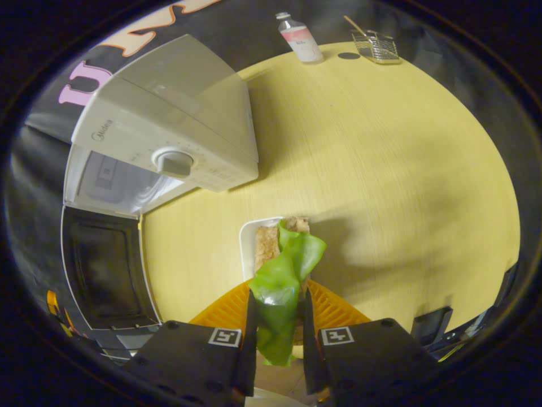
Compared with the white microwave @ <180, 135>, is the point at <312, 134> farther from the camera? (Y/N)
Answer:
Y
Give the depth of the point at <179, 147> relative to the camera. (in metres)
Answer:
0.152 m
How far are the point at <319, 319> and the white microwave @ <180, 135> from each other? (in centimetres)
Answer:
19.0 cm
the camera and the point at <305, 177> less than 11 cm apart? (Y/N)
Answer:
N
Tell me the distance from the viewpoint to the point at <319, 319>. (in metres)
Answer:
0.079 m
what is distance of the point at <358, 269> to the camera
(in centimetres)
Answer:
18.4 cm
